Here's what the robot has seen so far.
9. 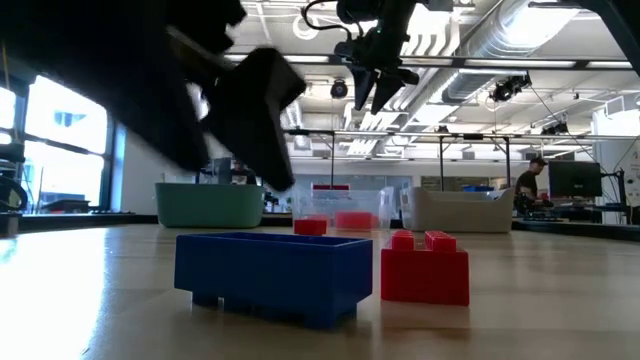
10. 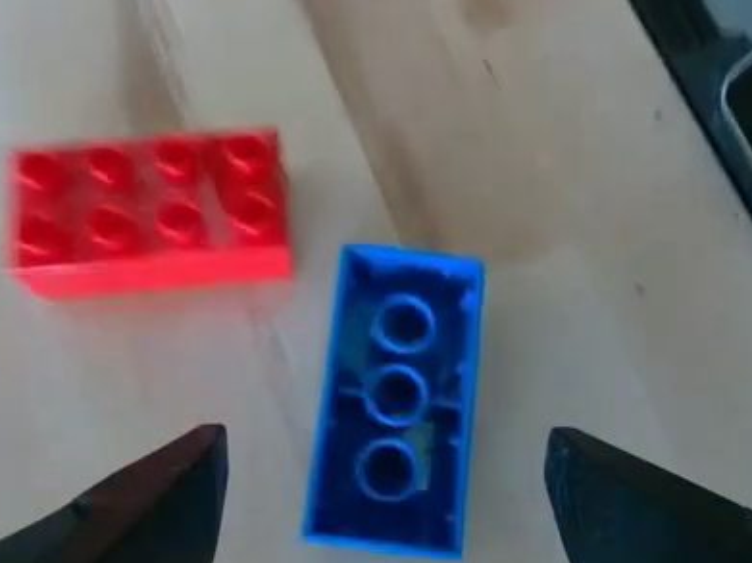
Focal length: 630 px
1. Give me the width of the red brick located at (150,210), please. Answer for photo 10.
3.5 cm
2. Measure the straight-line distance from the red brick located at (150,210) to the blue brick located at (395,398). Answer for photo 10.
7.1 cm
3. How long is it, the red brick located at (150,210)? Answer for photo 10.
6.4 cm
